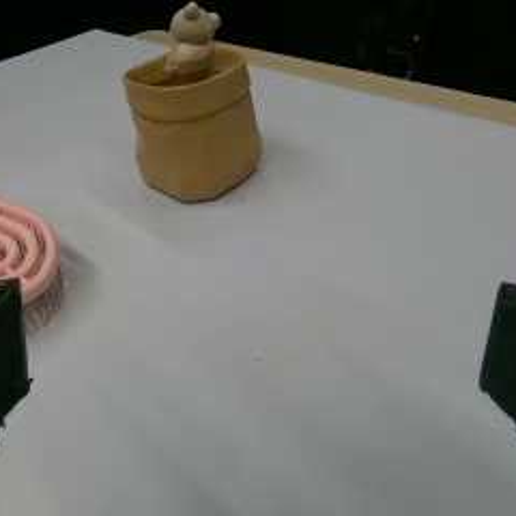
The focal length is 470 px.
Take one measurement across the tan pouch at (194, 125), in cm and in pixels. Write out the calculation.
Real span ≈ 7.5 cm
Edges: (139, 135), (255, 116)
Span in the image = √((255 - 139)² + (135 - 116)²) = 118 px
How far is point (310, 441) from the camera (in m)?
0.177
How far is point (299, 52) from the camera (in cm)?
143.0
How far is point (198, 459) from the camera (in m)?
0.176
